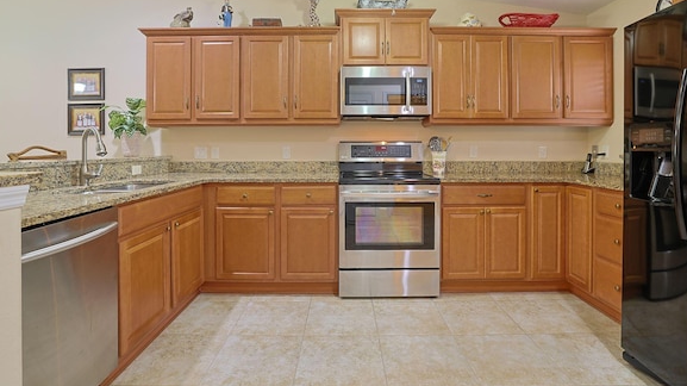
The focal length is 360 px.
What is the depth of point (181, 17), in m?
3.205
